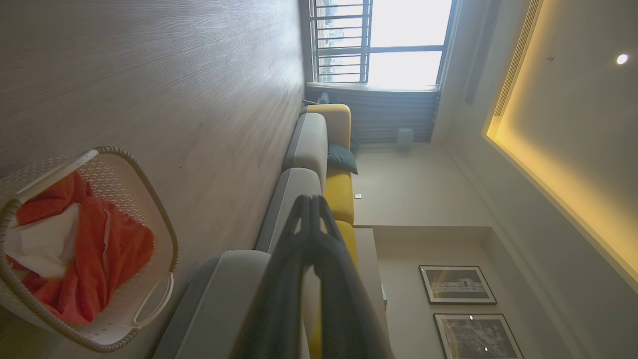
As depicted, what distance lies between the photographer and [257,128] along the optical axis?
4.911 feet

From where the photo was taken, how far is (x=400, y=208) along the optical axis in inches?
109.73

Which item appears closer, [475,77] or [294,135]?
[294,135]

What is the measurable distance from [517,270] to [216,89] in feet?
9.56

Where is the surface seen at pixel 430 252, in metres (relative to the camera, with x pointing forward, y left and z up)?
(2.640, -1.245, -0.881)

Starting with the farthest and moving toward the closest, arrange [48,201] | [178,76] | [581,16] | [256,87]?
[581,16], [256,87], [178,76], [48,201]

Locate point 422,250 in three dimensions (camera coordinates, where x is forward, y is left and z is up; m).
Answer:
(2.661, -1.165, -0.865)

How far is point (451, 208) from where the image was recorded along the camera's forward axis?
2798 mm

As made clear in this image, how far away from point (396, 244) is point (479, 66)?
283.6 cm

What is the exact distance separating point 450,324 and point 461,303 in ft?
0.81

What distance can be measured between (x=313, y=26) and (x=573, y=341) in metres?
4.23

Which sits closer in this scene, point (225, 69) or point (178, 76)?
point (178, 76)

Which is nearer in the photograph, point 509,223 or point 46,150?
point 46,150

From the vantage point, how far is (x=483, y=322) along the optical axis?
6.751 feet

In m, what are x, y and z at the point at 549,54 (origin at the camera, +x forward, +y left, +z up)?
(2.457, -2.478, 1.251)

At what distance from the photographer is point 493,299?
2206 mm

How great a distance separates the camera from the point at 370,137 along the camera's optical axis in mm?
3955

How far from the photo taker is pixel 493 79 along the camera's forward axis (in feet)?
10.48

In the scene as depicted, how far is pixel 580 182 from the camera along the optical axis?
6.853ft

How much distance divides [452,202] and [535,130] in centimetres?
118.3

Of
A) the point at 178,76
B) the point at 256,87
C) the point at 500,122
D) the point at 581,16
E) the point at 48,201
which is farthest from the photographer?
the point at 500,122

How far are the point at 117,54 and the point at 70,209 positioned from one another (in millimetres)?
374

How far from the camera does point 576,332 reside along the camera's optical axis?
1730 mm
